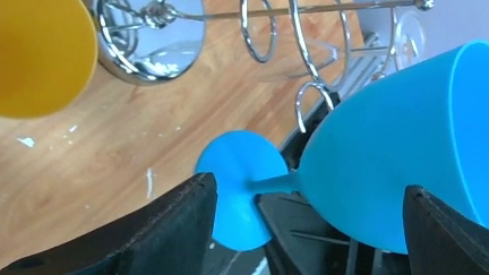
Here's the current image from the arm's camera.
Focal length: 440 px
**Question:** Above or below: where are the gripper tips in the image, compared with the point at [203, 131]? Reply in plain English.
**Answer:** In the image, the gripper tips are below the point at [203, 131].

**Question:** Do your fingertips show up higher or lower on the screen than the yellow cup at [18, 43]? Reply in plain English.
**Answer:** The fingertips are lower in the frame.

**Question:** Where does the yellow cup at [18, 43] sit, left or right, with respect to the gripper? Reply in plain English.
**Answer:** In the photo, the yellow cup at [18, 43] is found to the left of the gripper.

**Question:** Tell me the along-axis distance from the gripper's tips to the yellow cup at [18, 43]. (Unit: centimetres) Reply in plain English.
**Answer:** The forward offset of the yellow cup at [18, 43] from the gripper's fingertips along the tool axis is 13.7 cm.

